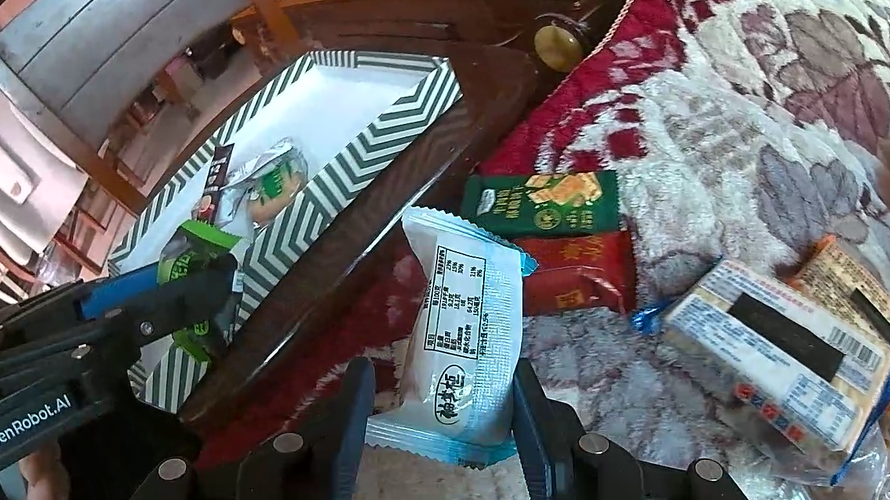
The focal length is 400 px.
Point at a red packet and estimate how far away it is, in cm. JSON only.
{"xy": [578, 274], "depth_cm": 16.2}
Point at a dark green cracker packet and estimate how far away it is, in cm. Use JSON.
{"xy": [540, 203], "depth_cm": 21.7}
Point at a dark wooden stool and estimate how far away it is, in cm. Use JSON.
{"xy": [443, 132], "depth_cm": 28.0}
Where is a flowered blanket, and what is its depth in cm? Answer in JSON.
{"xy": [732, 125], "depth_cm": 21.1}
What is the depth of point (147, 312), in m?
0.112
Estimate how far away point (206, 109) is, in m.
1.690
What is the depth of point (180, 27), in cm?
36.4
